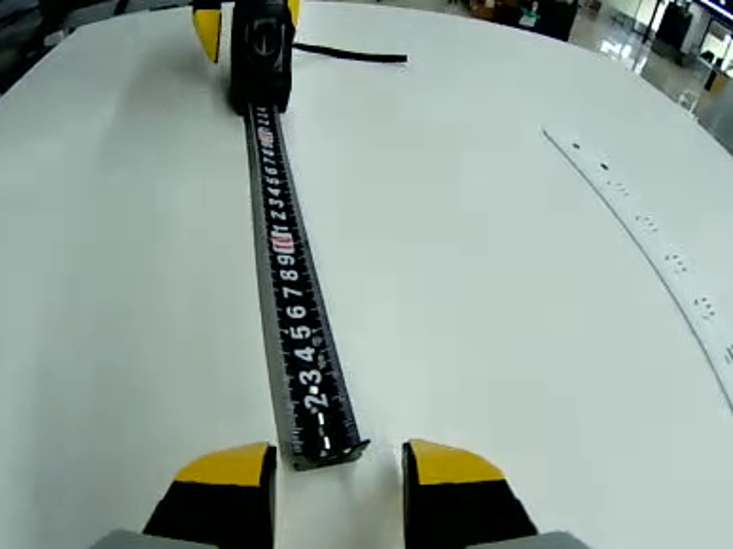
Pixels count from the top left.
The spot at (319, 250) or the white power strip seen at (656, 262): which one is farther away from the camera?
A. the spot at (319, 250) B. the white power strip seen at (656, 262)
Answer: B.
How far back from the lens is the spot at (574, 178)?
A. 29.8 centimetres B. 50.4 centimetres
Answer: A.
Can you see whether the spot at (536, 390) or the spot at (343, 534) is farther from the camera?
A. the spot at (536, 390) B. the spot at (343, 534)
Answer: A.
